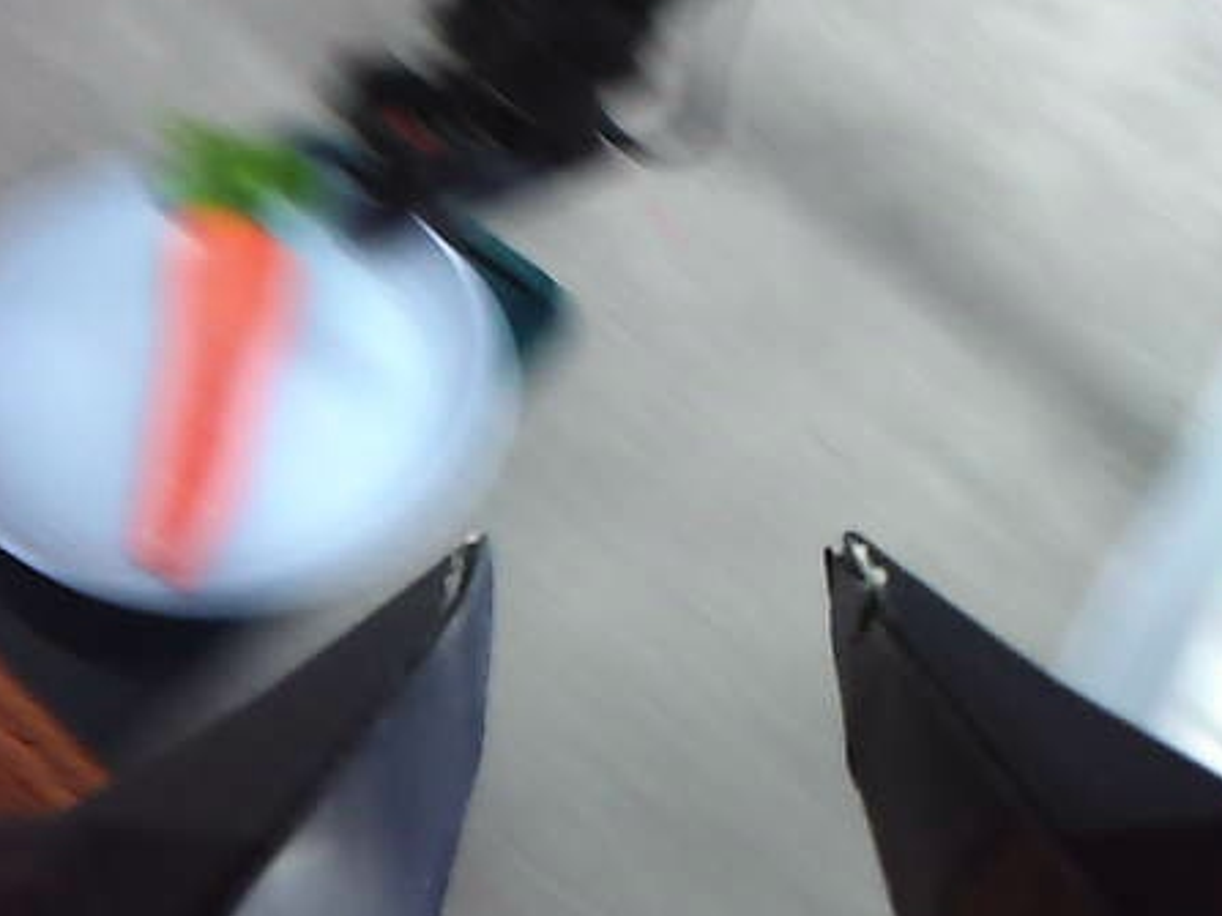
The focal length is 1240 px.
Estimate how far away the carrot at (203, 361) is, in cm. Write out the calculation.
Actual span ≈ 4.8 cm
Edge pixels: (156, 356), (273, 369)
Span in pixels = √((273 − 156)² + (369 − 356)²) = 118 px
Distance = focal length × actual span ÷ span in pixels = 1240 × 4.8 ÷ 118 = 50.4 cm
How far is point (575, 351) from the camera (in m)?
0.531
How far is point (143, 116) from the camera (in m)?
0.572
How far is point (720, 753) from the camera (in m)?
0.430
